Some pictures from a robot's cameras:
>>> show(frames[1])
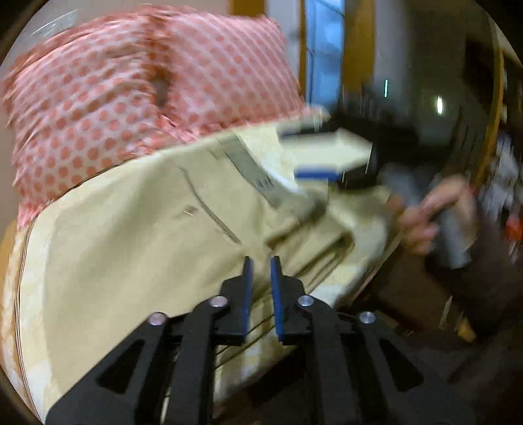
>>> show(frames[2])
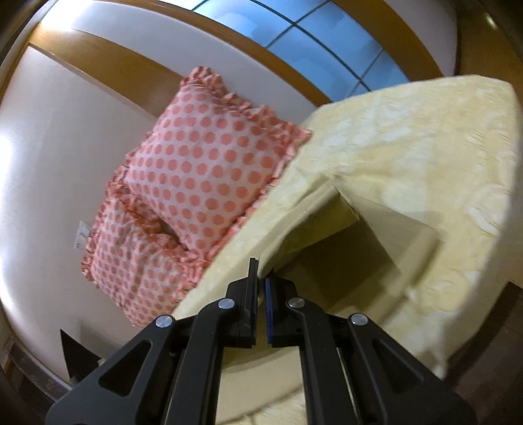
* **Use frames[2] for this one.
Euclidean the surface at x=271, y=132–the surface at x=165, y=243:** 47.0 cm
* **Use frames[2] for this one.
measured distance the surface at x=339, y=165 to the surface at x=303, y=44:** 113.6 cm
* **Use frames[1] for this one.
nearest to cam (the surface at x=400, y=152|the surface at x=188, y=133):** The surface at x=400, y=152
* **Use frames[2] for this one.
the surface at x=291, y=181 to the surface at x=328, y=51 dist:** 113.2 cm
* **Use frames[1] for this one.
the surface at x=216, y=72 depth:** 41.1 cm
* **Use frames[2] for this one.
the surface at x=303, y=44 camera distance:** 85.0 cm
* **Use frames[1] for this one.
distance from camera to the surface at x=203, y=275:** 14.0 cm
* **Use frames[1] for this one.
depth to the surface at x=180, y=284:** 13.4 cm
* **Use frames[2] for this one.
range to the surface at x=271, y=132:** 47.7 cm
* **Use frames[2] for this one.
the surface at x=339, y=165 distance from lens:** 23.1 cm
